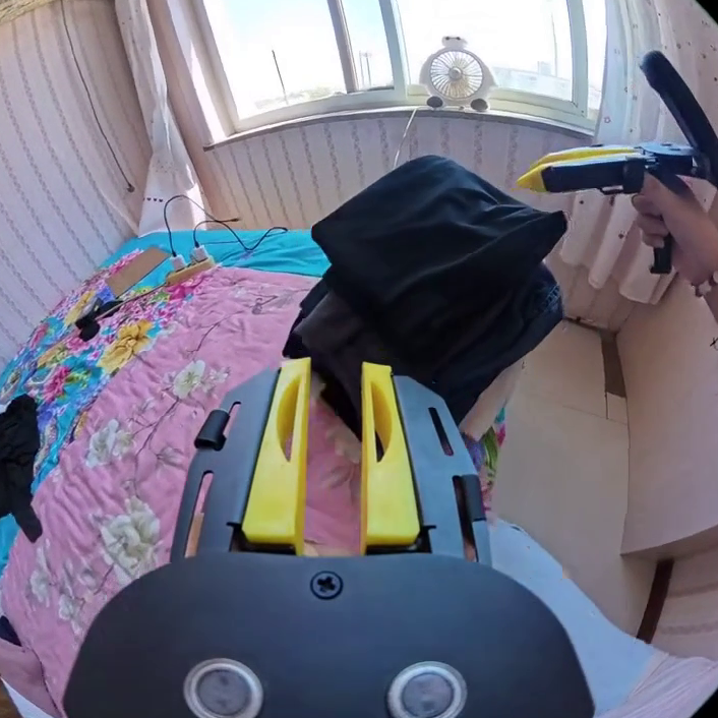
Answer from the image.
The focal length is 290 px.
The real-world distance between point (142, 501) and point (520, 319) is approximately 2.4 feet.
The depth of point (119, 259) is 4.0 feet.
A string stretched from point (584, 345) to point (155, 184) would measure 8.9 feet.
